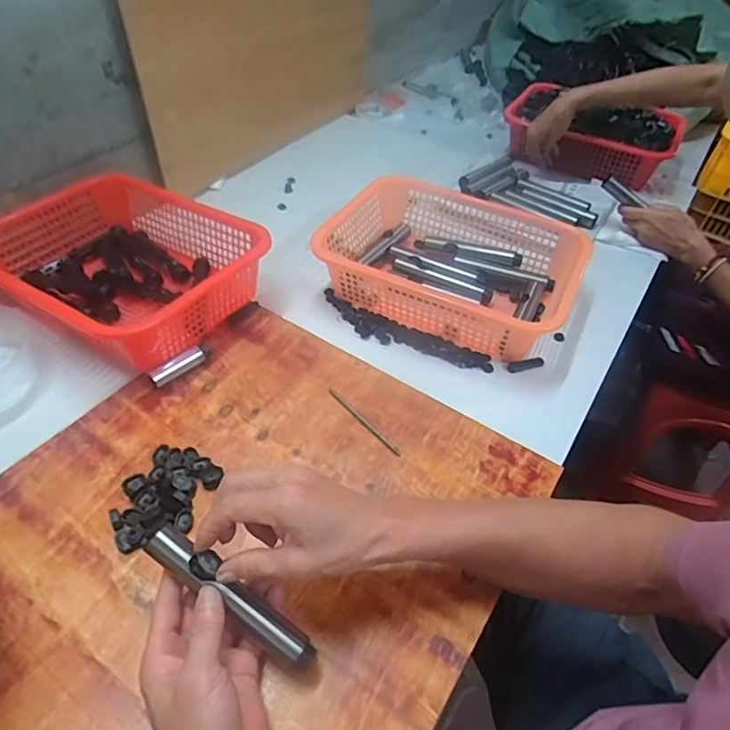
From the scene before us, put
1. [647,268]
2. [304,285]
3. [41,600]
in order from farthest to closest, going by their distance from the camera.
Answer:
[647,268]
[304,285]
[41,600]

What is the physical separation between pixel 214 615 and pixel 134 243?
1.905ft

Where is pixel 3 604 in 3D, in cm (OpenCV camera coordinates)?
(-29.8, 19.7, 43.7)

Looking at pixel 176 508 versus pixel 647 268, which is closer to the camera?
pixel 176 508

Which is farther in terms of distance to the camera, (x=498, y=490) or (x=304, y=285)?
(x=304, y=285)

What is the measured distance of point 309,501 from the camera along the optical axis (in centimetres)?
37.0

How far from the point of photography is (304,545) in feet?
1.204

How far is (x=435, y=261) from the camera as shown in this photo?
2.530ft

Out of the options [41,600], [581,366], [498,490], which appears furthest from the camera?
[581,366]

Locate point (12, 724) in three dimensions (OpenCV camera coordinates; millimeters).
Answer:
(-254, 258, 382)

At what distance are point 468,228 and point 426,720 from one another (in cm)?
63.5

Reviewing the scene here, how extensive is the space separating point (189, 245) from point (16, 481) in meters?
0.379

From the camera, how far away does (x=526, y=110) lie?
1043 millimetres

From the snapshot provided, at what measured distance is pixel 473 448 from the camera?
1.823 feet

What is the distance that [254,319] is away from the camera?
2.218 ft

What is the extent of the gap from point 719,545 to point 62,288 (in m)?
0.767

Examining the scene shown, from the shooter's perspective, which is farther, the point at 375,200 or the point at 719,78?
the point at 719,78

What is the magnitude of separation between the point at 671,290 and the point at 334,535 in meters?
0.898

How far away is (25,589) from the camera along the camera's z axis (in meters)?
0.444

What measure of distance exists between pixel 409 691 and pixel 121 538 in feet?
0.917

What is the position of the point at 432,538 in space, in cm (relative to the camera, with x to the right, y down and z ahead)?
(5.1, 13.2, 39.4)

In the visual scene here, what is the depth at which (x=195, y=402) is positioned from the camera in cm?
59.0

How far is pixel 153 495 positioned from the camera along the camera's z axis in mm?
501
